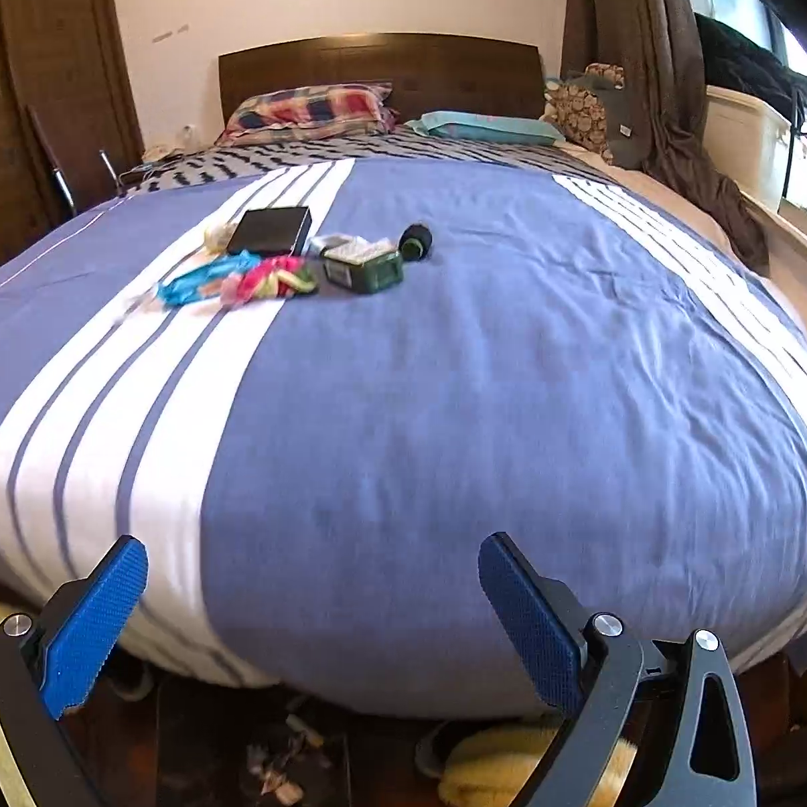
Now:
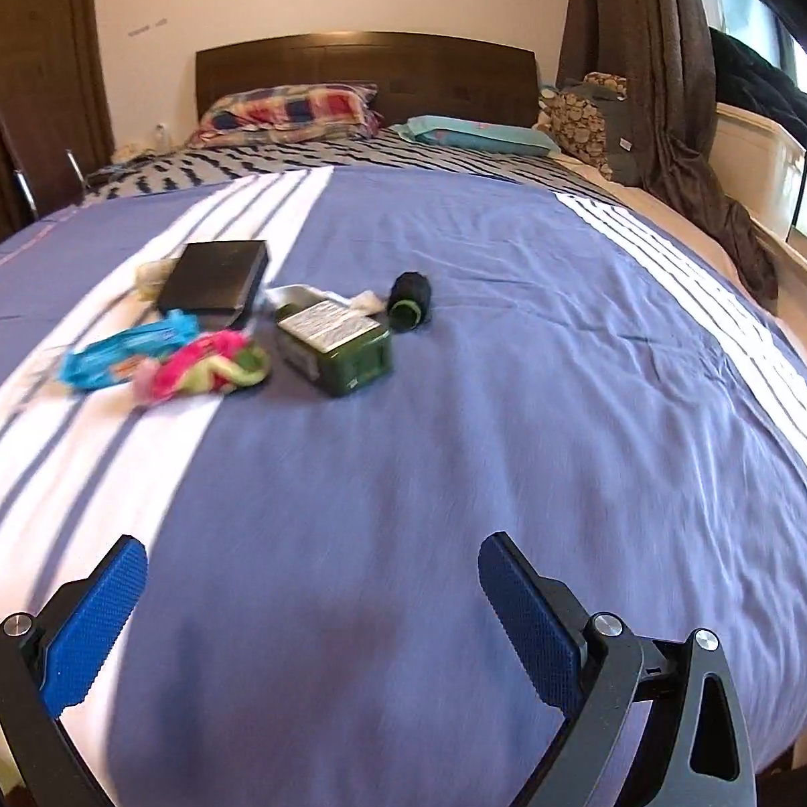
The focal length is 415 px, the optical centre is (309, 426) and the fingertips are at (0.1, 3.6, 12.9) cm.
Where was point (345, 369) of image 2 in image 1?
[371, 275]
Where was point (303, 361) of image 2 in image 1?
[342, 275]
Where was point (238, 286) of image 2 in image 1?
[290, 236]
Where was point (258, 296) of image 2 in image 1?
[305, 243]
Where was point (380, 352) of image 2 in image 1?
[395, 266]
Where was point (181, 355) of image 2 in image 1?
[258, 269]
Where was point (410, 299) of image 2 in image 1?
[416, 239]
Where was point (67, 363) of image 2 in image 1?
[159, 289]
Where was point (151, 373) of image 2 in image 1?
[236, 281]
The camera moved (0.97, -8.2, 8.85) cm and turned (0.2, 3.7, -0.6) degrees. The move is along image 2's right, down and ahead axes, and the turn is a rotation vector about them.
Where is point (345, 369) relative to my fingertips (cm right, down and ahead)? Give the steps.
In image 1: (371, 275)
Lens distortion: too large to triangulate
Depth: about 20.5 cm
Right of the camera = (x - centre x) * depth / focal length = (345 - 309) * 20.5 / 415 = 1.8 cm
Down from the camera = (y - centre y) * depth / focal length = (369 - 426) * 20.5 / 415 = -2.8 cm
Offset = (right, down, depth) - fingertips = (1.8, -2.8, 20.5) - (0.1, 3.6, 12.9) = (1.7, -6.4, 7.6) cm
Between the fingers? no
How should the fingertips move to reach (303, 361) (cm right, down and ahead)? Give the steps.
In image 1: (342, 275)
Lens distortion: too large to triangulate
Depth: about 22.0 cm
Right of the camera = (x - centre x) * depth / focal length = (303 - 309) * 22.0 / 415 = -0.3 cm
Down from the camera = (y - centre y) * depth / focal length = (361 - 426) * 22.0 / 415 = -3.4 cm
Offset = (right, down, depth) - fingertips = (-0.3, -3.4, 22.0) - (0.1, 3.6, 12.9) = (-0.4, -7.0, 9.1) cm
Between the fingers? no
